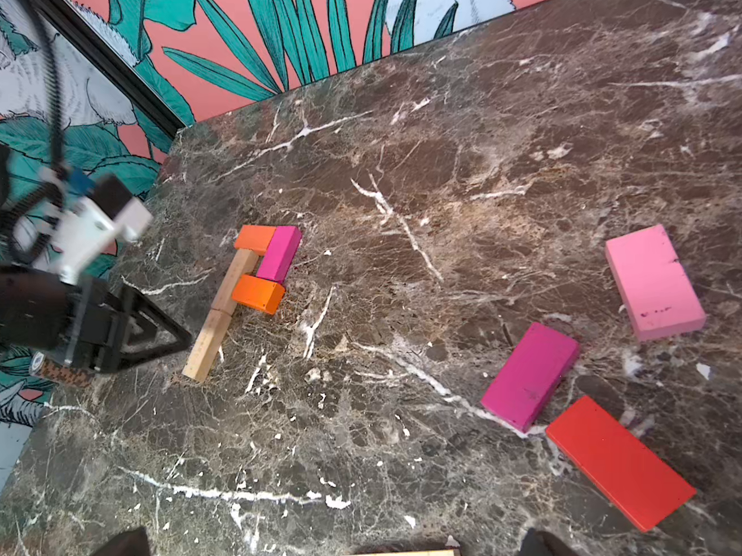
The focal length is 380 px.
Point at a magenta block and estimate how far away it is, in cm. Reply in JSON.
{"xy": [284, 244], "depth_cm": 40.4}
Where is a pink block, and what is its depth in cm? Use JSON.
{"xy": [543, 357], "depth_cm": 23.3}
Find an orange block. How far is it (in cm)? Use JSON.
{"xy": [257, 293], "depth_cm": 39.9}
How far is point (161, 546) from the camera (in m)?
0.36
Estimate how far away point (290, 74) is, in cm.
56.9
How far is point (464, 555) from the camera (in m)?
0.23
